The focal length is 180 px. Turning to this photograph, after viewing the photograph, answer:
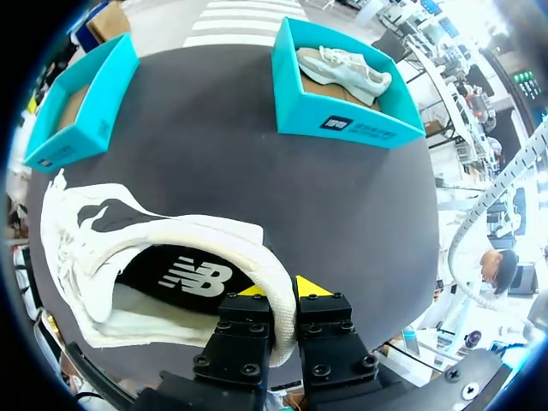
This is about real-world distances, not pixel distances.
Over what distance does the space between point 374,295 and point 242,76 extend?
0.67 m

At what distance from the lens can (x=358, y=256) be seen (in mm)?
405

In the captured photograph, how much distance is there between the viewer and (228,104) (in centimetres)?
33.2

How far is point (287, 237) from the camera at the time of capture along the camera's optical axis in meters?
0.35

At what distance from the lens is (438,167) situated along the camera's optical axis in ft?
5.16

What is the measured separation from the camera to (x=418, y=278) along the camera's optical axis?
0.49 metres

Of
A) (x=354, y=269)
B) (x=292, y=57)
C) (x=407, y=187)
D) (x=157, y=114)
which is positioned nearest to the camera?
(x=292, y=57)

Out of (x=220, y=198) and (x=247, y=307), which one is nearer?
(x=247, y=307)

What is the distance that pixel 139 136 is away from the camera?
0.27 m

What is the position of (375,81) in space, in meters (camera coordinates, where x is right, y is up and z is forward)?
(0.269, 0.389, 0.391)

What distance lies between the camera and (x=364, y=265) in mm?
410

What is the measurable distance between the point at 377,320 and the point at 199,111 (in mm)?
722

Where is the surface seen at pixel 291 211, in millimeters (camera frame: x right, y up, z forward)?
(11, -1, 361)

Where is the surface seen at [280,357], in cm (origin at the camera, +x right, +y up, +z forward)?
(-0.3, -8.6, 8.0)

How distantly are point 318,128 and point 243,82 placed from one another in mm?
216

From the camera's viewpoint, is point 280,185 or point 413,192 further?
point 413,192

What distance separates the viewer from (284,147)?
0.36m

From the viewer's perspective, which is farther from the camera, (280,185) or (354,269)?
(354,269)

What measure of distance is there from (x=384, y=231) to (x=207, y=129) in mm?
498

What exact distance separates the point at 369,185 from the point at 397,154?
0.19 meters

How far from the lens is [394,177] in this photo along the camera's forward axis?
1.523 feet

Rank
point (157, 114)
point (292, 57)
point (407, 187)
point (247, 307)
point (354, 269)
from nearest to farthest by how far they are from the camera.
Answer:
point (247, 307)
point (292, 57)
point (157, 114)
point (354, 269)
point (407, 187)

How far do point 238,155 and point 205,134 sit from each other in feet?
0.28
